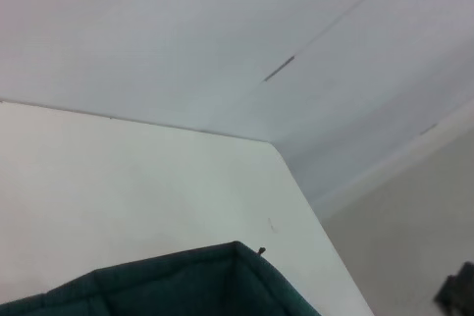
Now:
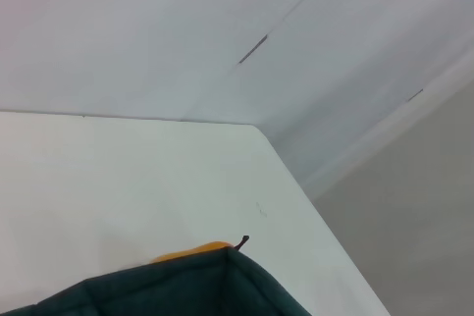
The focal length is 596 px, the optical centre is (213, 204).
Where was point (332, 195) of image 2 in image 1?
[339, 220]
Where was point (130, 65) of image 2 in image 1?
[160, 73]
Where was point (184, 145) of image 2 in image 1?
[202, 156]
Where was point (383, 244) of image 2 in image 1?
[385, 273]
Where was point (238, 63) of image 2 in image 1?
[263, 81]
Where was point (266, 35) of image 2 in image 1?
[293, 57]
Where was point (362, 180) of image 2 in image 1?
[370, 207]
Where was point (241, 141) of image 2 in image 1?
[257, 158]
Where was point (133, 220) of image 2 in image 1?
[150, 223]
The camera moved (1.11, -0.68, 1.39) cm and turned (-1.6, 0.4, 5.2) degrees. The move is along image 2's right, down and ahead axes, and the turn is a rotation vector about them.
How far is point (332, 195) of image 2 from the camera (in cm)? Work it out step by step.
In image 1: (339, 220)
Lens distortion: small
With the camera's turn undone = (339, 220) rotated by (1.6, -0.4, -5.2) degrees = (335, 192)
Shift in x = 335 - 332 = 3 px, too small to triangulate
Depth by eye ≈ 159.6 cm
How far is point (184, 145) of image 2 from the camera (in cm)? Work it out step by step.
In image 1: (202, 156)
Lens distortion: small
With the camera's turn undone = (202, 156) rotated by (1.6, -0.4, -5.2) degrees = (193, 141)
Shift in x = 193 - 184 = 9 px, too small to triangulate
Depth by eye ≈ 71.0 cm
